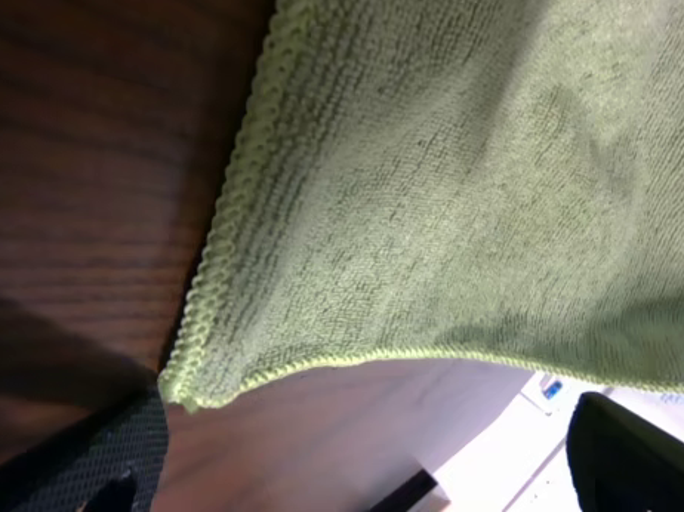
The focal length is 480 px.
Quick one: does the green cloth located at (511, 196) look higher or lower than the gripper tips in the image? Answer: Higher
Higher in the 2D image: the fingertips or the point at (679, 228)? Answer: The point at (679, 228)
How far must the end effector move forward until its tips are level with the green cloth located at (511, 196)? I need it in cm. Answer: 6.5 centimetres
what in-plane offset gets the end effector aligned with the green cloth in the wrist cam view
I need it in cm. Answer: Right 4.5 centimetres, then up 2.3 centimetres
